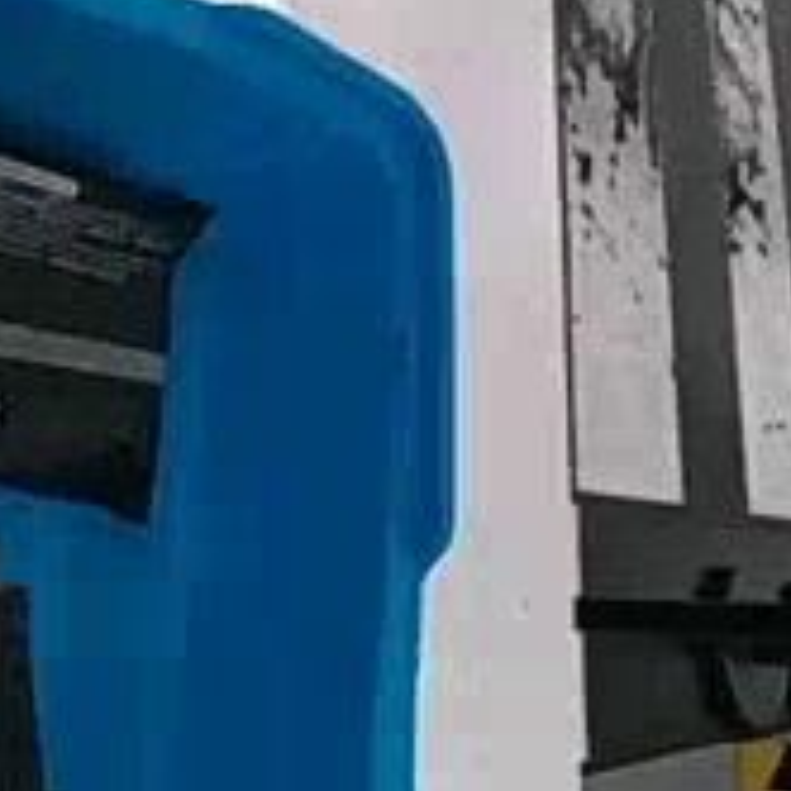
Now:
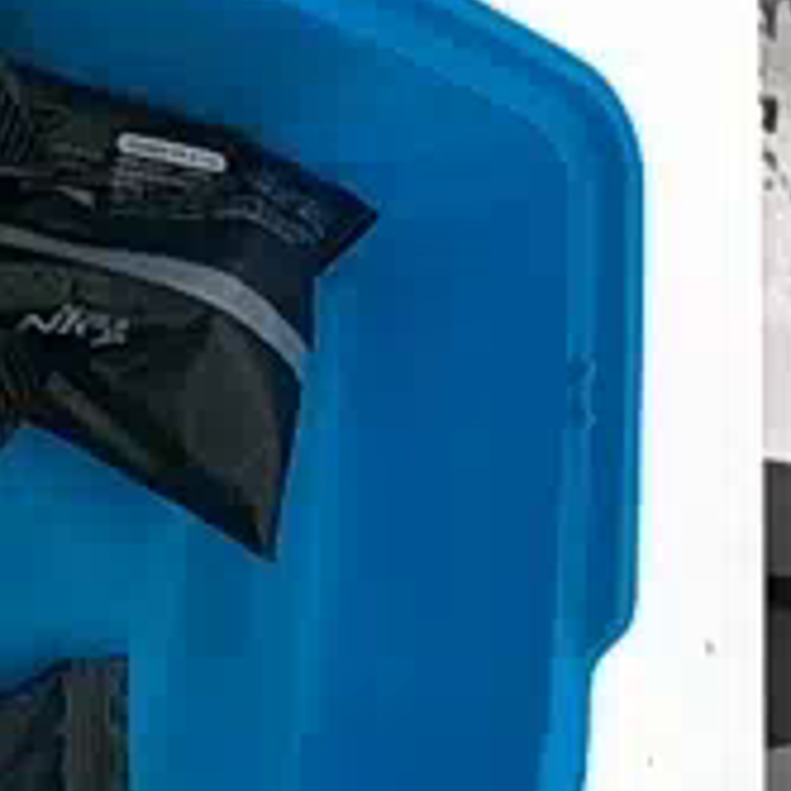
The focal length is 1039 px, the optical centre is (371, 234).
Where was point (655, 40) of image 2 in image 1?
[461, 77]
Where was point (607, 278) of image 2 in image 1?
[418, 249]
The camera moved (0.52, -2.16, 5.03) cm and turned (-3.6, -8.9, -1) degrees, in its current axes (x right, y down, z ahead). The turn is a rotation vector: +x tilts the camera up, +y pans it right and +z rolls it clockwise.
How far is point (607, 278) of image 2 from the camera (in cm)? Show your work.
Same point in image 1: (418, 249)
Lens distortion: small
With the camera's turn undone = (418, 249) rotated by (3.6, 8.9, 1) degrees = (583, 185)
Parallax in y = 185 - 278 = -93 px
Pixels from centre = 185 - 234 = -49 px
Depth = (focal length * move down - pixels from centre * move ahead) / parallax = (1039 * (-2.16) - (-49) * 5.03) / (-93) = (-2244.24 - (-246.47)) / (-93) = -1997.77 / (-93) = 21.5 cm
